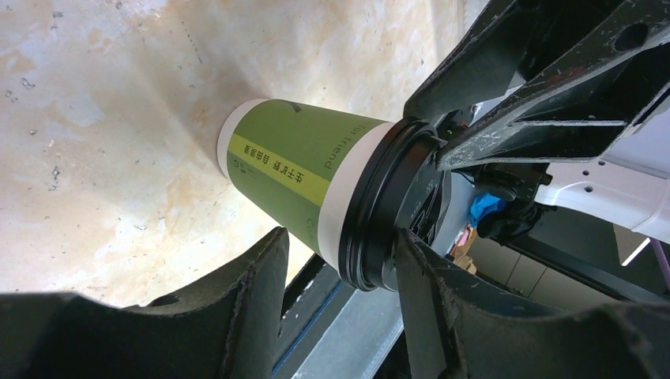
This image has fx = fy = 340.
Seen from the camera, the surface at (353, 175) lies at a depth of 142 millimeters.
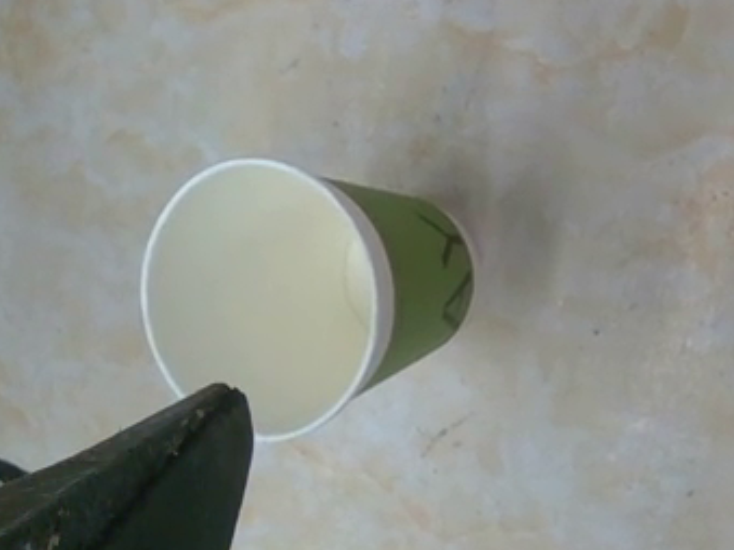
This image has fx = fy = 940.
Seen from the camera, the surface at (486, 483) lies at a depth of 391 millimeters.
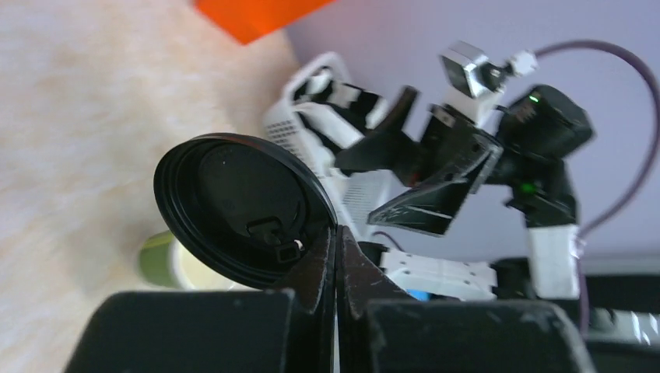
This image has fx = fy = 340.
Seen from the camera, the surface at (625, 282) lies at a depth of 788 millimeters.
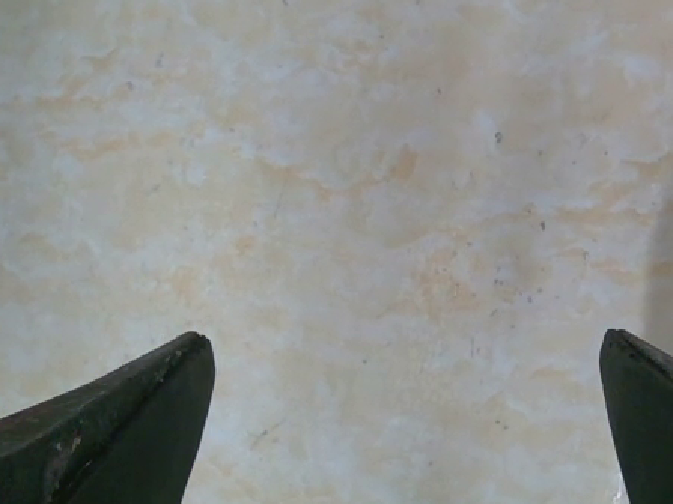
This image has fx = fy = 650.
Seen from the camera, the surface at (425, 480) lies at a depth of 385 millimeters.
